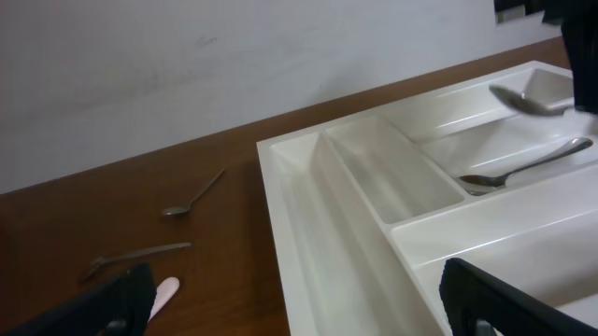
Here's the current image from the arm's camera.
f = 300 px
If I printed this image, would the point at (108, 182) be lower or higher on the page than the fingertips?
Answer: The point at (108, 182) is higher in the image.
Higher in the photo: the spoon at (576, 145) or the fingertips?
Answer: The spoon at (576, 145) is higher in the photo.
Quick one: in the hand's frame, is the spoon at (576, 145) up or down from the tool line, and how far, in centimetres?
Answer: You'd move 6.1cm down.
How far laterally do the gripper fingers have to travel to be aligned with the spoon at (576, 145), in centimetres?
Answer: Best guess: 33.2cm to the right.
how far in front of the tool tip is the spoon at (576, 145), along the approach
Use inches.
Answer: Still 10.6in.
